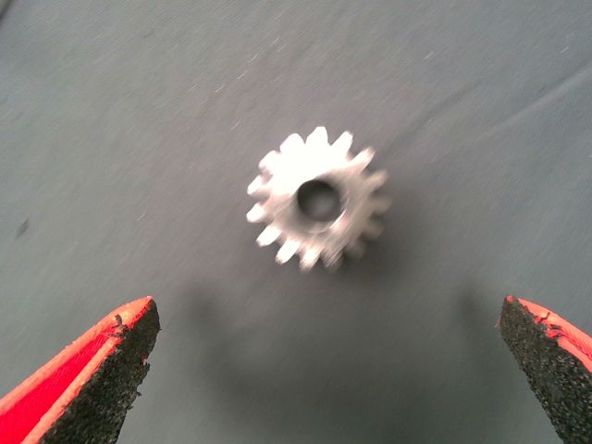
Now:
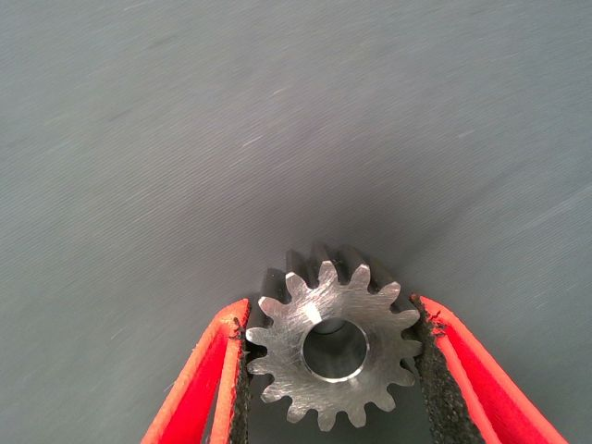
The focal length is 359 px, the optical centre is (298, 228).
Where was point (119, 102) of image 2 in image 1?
[157, 16]
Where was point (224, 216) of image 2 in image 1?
[236, 113]
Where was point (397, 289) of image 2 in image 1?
[368, 155]
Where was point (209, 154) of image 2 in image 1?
[226, 61]
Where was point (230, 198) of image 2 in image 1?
[242, 97]
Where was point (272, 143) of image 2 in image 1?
[276, 54]
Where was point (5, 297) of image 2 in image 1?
[61, 174]
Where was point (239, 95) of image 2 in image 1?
[251, 13]
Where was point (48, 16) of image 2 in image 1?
out of view
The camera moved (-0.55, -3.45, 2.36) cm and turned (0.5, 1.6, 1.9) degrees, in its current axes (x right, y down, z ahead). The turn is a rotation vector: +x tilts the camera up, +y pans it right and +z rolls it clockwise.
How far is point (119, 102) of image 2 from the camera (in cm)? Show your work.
In image 1: (157, 16)
Lens distortion: small
Corrected for the turn = (157, 16) rotated by (-0.5, -1.6, -1.9) degrees = (139, 23)
Shift in y = 23 − 102 = -79 px
Pixels from centre = 23 − 228 = -205 px
Depth = (focal length × move down − pixels from centre × move ahead) / shift = (359 × (-3.45) − (-205) × 2.36) / (-79) = (-1238.55 − (-483.8)) / (-79) = -754.75 / (-79) = 9.6 cm
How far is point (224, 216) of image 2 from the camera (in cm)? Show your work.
In image 1: (236, 113)
Lens distortion: small
Corrected for the turn = (236, 113) rotated by (-0.5, -1.6, -1.9) degrees = (222, 118)
Shift in y = 118 − 216 = -98 px
Pixels from centre = 118 − 228 = -110 px
Depth = (focal length × move down − pixels from centre × move ahead) / shift = (359 × (-3.45) − (-110) × 2.36) / (-98) = (-1238.55 − (-259.6)) / (-98) = -978.95 / (-98) = 10.0 cm
